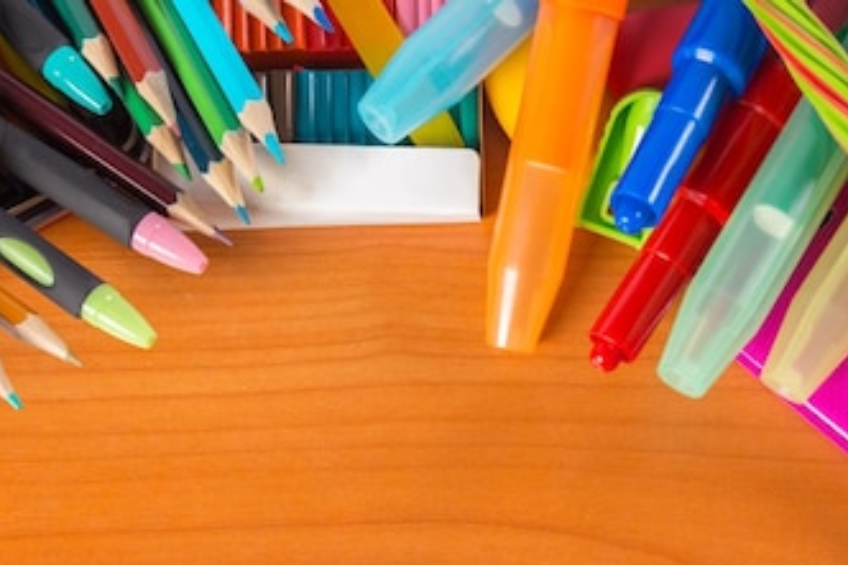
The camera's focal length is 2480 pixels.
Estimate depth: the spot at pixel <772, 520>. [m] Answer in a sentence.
Along the camera's viewing axis, the spot at pixel <772, 520> is 0.596 m out.

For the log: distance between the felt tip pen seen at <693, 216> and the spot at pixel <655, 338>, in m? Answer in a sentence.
A string stretched from the felt tip pen seen at <693, 216> to the spot at pixel <655, 338> would measure 0.036 m.

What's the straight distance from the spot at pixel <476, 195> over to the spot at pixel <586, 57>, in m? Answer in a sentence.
The Euclidean distance from the spot at pixel <476, 195> to the spot at pixel <586, 57> measures 0.050 m.

